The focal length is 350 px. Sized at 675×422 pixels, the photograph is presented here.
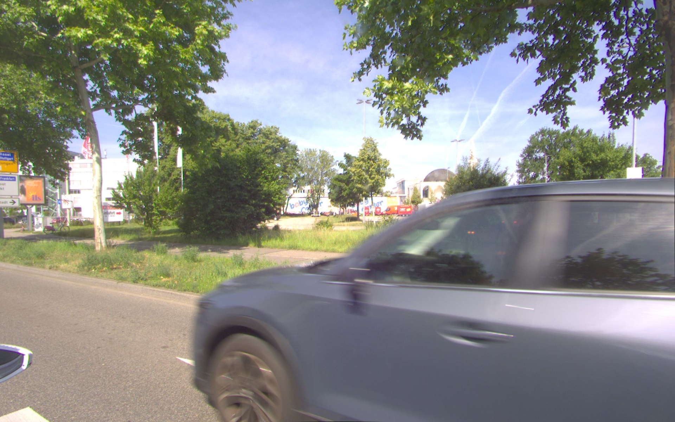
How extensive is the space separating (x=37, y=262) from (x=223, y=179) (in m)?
8.32

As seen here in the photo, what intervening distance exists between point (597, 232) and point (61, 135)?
25.6m

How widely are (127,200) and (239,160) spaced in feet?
33.2

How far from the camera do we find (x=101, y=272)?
8785 mm

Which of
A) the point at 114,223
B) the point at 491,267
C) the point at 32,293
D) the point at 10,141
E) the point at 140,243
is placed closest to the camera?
the point at 491,267

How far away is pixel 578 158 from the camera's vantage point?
90.8ft

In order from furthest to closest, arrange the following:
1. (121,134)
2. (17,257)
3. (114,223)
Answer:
(114,223) → (121,134) → (17,257)

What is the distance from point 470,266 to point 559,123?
234 inches

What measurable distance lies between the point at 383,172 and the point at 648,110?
17068mm

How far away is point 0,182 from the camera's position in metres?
18.1

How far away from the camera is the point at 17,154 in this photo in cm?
1865

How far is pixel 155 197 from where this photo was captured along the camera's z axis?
24069 mm

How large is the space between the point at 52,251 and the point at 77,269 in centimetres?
676

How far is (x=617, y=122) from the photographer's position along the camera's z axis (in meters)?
7.50

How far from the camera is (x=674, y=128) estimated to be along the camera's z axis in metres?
4.17

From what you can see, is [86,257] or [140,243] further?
[140,243]

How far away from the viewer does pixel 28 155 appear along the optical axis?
22.2 m

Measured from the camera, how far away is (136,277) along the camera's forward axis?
24.8 feet

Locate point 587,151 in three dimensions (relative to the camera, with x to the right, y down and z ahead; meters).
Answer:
(19.80, -5.00, 27.35)

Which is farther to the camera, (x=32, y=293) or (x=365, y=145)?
(x=365, y=145)

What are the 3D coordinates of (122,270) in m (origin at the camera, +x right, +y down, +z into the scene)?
(-5.78, 1.36, 9.27)

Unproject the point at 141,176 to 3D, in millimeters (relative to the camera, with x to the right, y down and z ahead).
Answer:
(-13634, -2744, 23966)

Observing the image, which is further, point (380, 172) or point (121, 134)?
point (380, 172)
